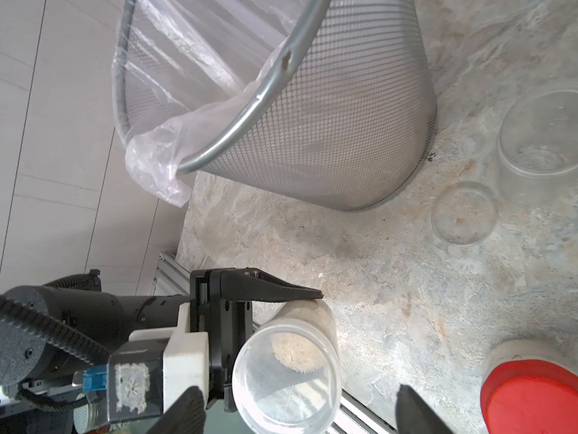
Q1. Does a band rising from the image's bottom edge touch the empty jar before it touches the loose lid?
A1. No

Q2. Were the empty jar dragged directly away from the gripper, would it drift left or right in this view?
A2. Right

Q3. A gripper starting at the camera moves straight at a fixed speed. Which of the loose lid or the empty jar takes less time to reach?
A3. The empty jar

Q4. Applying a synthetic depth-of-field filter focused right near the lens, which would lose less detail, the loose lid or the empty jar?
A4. The empty jar

